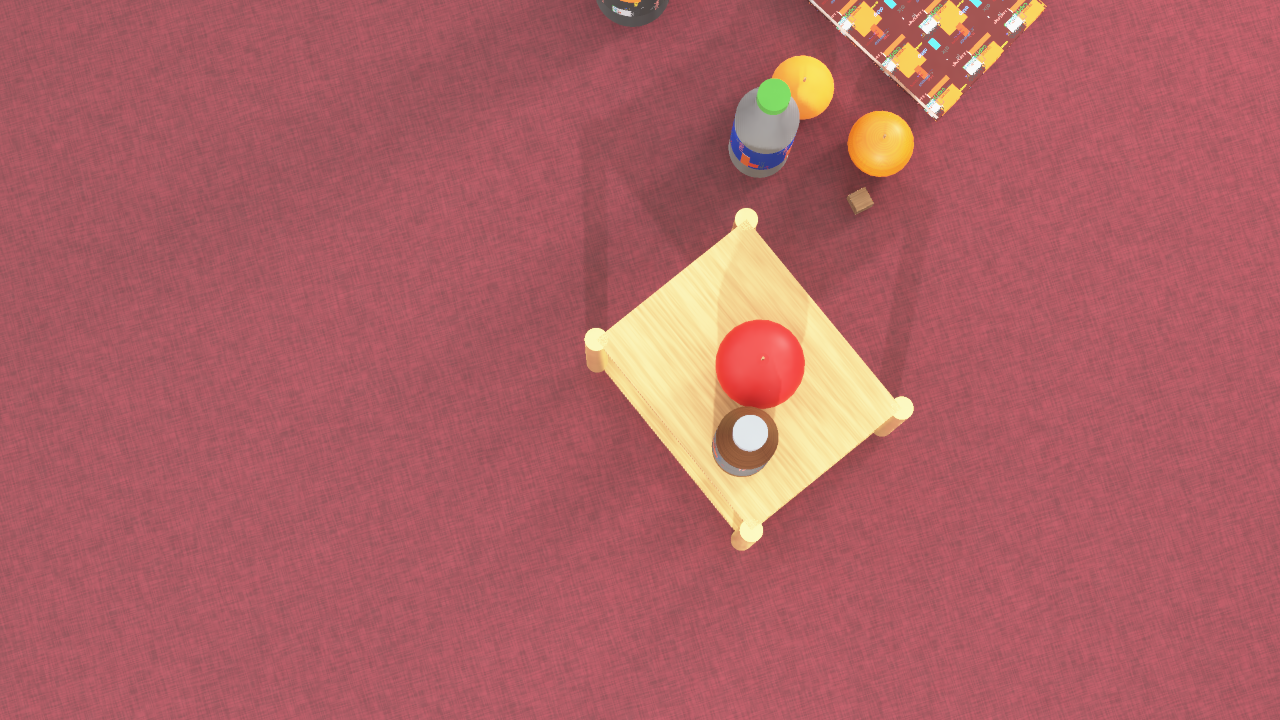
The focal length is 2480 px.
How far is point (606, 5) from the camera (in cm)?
242.7
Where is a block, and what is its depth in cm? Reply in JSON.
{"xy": [860, 201], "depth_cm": 243.0}
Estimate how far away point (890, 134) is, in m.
2.398
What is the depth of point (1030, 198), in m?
2.452
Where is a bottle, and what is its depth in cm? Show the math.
Location: (764, 129)
Edge pixels: (735, 118), (794, 137)
Apparent span = sqrt((794 - 735)^2 + (137 - 118)^2) = 62 px
True span: about 5.9 cm
Depth = focal length * true span / apparent span = 2480 * 5.9 / 62 = 236.0 cm
